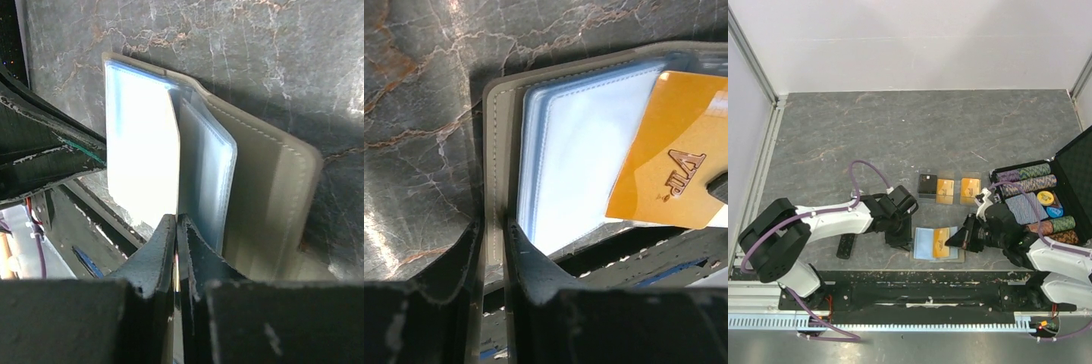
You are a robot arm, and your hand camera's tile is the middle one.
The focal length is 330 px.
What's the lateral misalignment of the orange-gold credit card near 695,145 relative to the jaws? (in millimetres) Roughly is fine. 85 millimeters right
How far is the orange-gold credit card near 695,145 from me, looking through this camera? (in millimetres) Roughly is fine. 137 millimeters
